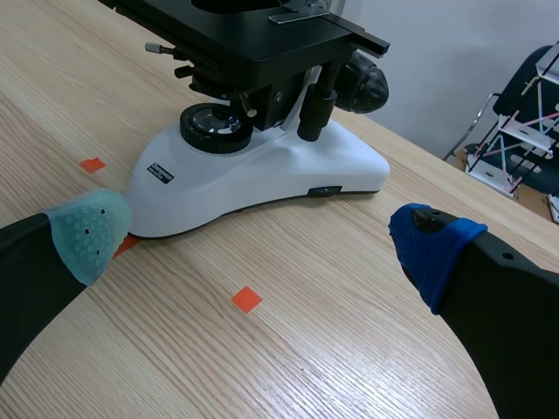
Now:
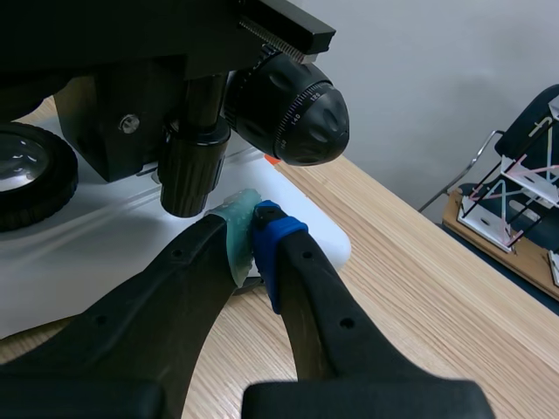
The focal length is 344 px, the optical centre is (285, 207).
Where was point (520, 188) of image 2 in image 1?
[517, 142]
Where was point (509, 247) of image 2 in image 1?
[511, 193]
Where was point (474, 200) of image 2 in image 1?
[477, 156]
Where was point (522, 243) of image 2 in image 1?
[523, 189]
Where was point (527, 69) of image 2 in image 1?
[515, 35]
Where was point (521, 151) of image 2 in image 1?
[515, 108]
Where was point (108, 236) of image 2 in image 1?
[270, 157]
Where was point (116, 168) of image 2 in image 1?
[267, 122]
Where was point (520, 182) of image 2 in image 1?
[515, 134]
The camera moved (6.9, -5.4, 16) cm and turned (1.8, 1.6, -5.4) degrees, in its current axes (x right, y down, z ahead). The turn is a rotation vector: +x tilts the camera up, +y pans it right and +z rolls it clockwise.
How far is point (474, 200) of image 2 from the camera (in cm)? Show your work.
Same point in image 1: (477, 156)
Lens distortion: small
Without the rotation = (477, 156) rotated by (-1.8, -1.6, 5.4) degrees = (467, 185)
Disparity in y = 185 - 200 = -15 px
Pixels from centre = 185 - 207 = -22 px
Depth = (focal length * move down - pixels from centre * move ahead) / disparity = (344 * (-5.4) - (-22) * 16) / (-15) = (-1857.6 - (-352)) / (-15) = -1505.6 / (-15) = 100.4 cm
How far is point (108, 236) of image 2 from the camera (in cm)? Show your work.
Same point in image 1: (270, 157)
Lens distortion: small
Without the rotation = (270, 157) rotated by (-1.8, -1.6, 5.4) degrees = (265, 166)
Disparity in x = 265 - 108 = 157 px
Pixels from centre = 265 - 285 = -20 px
Depth = (focal length * move right - pixels from centre * move ahead) / disparity = (344 * 6.9 - (-20) * 16) / 157 = (2373.6 - (-320)) / 157 = 2693.6 / 157 = 17.2 cm
